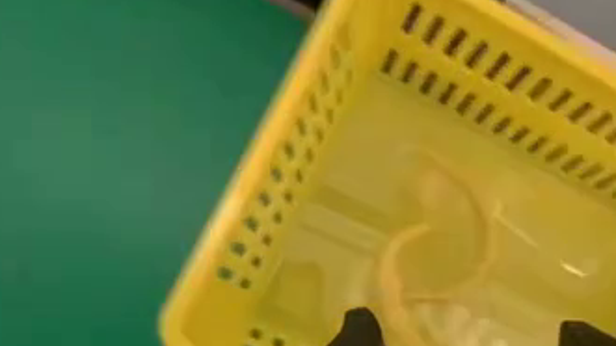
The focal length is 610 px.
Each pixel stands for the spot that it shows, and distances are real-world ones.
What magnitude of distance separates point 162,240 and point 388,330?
75 mm

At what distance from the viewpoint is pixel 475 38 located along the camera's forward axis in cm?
16.5

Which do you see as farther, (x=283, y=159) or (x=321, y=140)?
(x=321, y=140)

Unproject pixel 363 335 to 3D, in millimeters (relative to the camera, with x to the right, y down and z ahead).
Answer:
(9, 26, 95)

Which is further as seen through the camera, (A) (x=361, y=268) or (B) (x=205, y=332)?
(A) (x=361, y=268)

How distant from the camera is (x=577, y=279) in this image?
196 mm

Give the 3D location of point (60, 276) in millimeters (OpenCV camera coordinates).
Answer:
(-71, 31, 191)

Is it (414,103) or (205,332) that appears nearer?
(205,332)

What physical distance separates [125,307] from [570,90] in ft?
0.475

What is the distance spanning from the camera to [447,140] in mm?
203

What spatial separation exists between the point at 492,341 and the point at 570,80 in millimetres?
88

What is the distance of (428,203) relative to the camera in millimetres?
199

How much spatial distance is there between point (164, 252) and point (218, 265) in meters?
0.059

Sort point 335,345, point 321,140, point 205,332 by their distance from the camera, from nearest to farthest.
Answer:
point 335,345
point 205,332
point 321,140

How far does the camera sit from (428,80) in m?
0.196

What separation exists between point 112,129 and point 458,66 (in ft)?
0.351

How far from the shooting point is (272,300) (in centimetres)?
18.9

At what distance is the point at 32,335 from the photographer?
18.7cm

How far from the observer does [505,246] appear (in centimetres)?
19.8

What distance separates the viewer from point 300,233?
19.4 cm

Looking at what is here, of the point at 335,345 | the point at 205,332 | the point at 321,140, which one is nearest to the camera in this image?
the point at 335,345

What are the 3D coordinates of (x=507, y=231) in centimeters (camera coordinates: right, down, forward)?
(6.8, 2.0, 19.9)

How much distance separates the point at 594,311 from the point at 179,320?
0.142 metres
